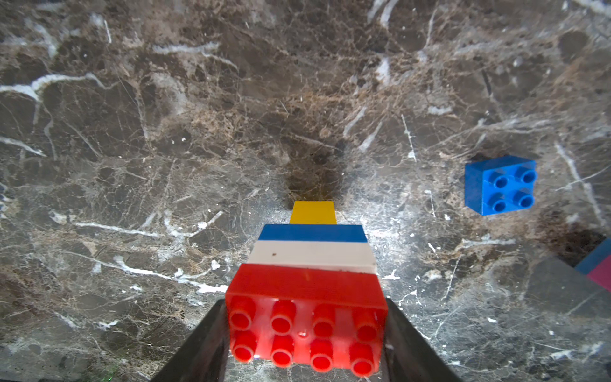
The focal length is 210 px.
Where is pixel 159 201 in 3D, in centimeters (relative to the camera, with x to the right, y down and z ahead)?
(-12.4, 0.8, 18.6)

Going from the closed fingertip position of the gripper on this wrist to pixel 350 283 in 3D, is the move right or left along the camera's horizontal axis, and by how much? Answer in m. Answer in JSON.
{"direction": "right", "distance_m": 0.020}

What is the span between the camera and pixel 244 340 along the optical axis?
87mm

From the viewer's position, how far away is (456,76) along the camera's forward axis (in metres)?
0.142

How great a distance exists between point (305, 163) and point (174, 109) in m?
0.106

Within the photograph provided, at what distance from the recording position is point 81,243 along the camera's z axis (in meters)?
0.206

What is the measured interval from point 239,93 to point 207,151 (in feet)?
0.161

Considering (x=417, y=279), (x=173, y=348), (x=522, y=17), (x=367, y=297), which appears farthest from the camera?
(x=173, y=348)

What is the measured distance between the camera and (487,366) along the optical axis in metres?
0.220

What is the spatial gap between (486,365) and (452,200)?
0.183 metres

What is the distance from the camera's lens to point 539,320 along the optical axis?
0.198m

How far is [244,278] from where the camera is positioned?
0.093 meters

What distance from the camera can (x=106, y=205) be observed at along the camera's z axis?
0.191 meters

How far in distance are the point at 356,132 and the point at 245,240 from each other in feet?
0.418

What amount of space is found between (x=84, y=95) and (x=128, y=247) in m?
0.126

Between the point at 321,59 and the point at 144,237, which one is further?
the point at 144,237

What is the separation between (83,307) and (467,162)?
1.296 ft

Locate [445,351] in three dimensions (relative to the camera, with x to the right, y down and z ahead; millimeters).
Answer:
(145, 153, 217)

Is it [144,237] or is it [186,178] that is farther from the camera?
[144,237]

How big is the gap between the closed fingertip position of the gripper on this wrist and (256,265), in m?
0.029

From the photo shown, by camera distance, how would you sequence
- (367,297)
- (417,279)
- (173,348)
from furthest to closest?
(173,348)
(417,279)
(367,297)

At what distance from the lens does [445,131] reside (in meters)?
0.153

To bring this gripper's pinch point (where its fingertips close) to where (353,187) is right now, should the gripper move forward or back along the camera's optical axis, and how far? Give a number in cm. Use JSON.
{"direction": "forward", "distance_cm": 7.5}

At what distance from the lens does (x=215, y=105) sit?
6.23 inches

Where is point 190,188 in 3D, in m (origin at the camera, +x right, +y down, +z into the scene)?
(-0.095, -0.002, 0.180)

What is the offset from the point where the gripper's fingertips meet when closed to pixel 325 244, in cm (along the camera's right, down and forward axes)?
(1.1, -2.4, 1.8)

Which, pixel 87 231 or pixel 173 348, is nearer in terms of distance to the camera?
pixel 87 231
